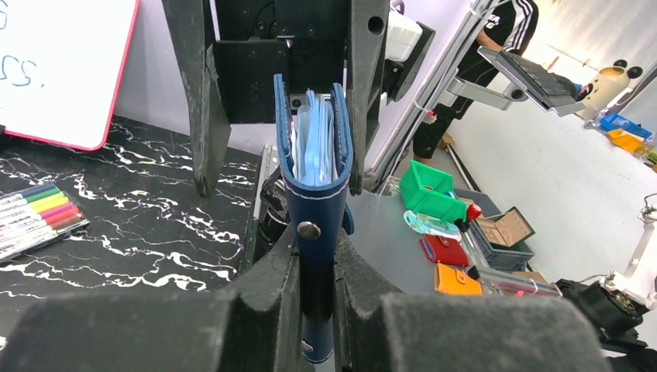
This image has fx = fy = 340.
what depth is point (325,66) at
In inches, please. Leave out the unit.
8.0

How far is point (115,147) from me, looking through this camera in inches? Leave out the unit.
25.1

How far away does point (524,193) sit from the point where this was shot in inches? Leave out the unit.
97.8

